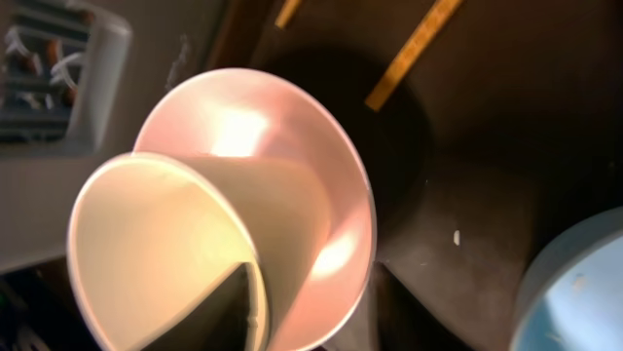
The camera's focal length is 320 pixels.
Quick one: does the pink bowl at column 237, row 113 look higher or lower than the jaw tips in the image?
higher

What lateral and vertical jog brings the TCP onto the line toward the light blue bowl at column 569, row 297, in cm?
right 10.7 and down 2.8

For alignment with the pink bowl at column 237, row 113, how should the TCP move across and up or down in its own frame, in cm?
left 3.4 and up 3.5

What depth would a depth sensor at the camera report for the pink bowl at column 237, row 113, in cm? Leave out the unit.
15.1

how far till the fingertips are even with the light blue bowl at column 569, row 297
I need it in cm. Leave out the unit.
2.4

